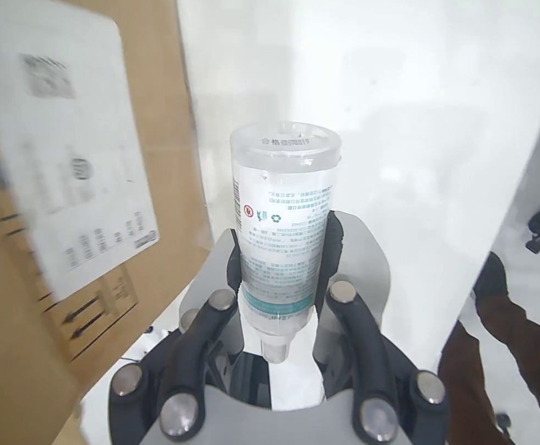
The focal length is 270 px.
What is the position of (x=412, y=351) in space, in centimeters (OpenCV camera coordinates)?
(14.3, 13.1, 25.1)

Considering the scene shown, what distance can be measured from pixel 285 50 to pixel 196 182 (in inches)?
4.90

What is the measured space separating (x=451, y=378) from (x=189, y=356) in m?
0.896

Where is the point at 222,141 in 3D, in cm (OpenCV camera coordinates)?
(-4.2, -6.7, 22.6)

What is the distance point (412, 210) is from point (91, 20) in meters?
0.231

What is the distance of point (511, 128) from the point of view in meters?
0.159

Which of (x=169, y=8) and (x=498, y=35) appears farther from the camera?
(x=169, y=8)

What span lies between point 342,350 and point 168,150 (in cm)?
18.3

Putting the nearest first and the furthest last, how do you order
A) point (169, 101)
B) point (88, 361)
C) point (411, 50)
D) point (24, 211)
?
point (24, 211)
point (88, 361)
point (411, 50)
point (169, 101)

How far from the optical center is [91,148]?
141 mm

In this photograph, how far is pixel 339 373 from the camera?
2.87 inches

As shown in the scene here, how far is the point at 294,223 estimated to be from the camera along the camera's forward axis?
9.7 centimetres

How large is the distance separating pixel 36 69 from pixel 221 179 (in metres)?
0.141

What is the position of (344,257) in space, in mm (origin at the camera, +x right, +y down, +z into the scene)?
(27, 13, 97)

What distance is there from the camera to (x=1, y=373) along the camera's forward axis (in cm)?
9.7

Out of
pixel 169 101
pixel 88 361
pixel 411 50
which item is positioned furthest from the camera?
pixel 169 101

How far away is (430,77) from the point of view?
0.164 m

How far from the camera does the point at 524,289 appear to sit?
2.552ft

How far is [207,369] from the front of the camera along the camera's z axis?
0.069m

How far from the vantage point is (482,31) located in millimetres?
146

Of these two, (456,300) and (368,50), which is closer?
(368,50)

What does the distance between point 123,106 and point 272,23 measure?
0.368 feet

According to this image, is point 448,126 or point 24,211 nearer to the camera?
point 24,211
